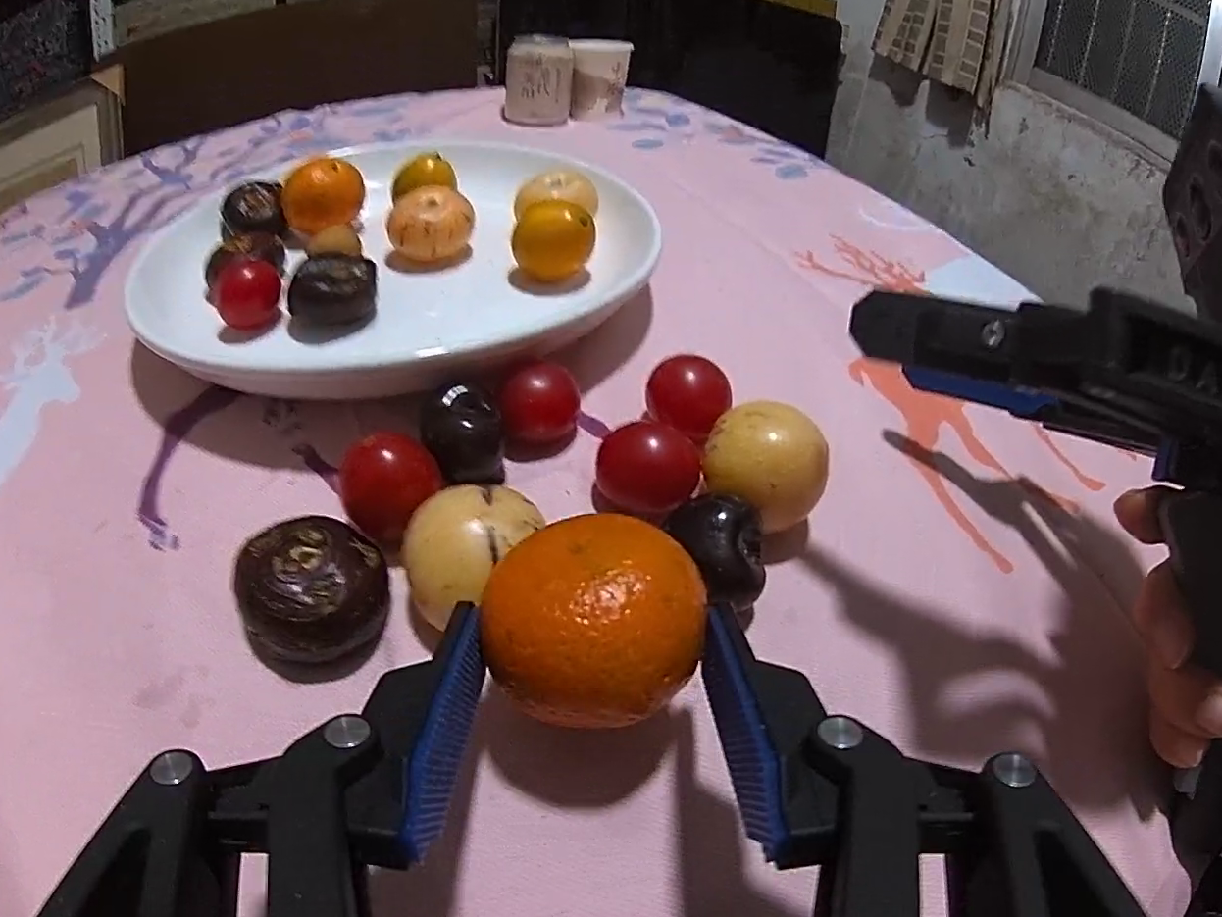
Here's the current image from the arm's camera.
<question>After the wrist spins the camera half a turn around its viewing axis, where would the dark fruit @ x=308, y=578 be relative to the orange @ x=591, y=609: right or left? Answer in JSON.</question>
<answer>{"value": "right"}</answer>
<question>Suppose the dark fruit @ x=308, y=578 and a cup placed at the exact middle of the image trade positions. Which way does the cup travel, left or right? Answer in JSON.</question>
<answer>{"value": "left"}</answer>
